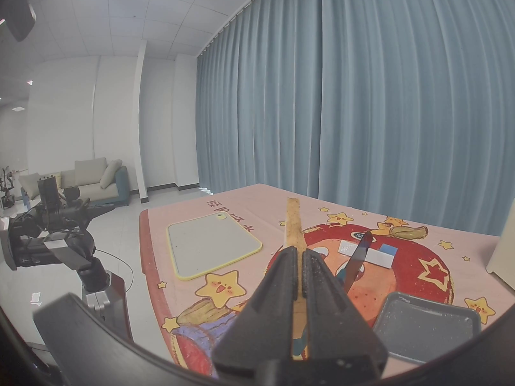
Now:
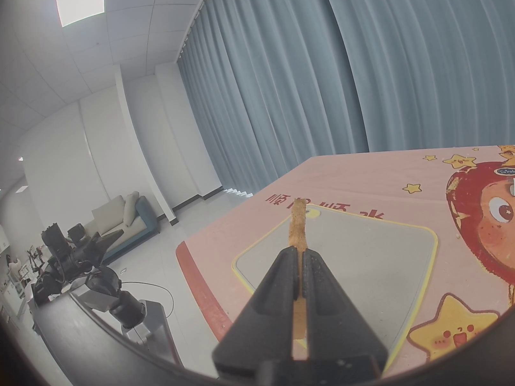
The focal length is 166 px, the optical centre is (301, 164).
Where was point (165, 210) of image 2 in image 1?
[139, 187]
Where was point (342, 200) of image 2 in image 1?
[243, 215]
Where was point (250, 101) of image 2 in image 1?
[243, 119]
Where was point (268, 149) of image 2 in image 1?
[245, 164]
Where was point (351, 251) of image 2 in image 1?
[220, 238]
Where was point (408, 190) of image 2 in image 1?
[280, 223]
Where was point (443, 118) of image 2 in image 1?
[385, 182]
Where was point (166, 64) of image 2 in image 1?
[187, 55]
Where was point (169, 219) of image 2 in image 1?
[141, 196]
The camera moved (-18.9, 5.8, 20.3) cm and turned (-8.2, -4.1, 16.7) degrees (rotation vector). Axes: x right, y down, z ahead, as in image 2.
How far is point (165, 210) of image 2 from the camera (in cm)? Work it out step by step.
In image 1: (139, 187)
Lens distortion: too large to triangulate
Depth: about 228.0 cm
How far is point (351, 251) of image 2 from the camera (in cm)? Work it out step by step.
In image 1: (220, 238)
Lens distortion: too large to triangulate
Depth: about 20.4 cm
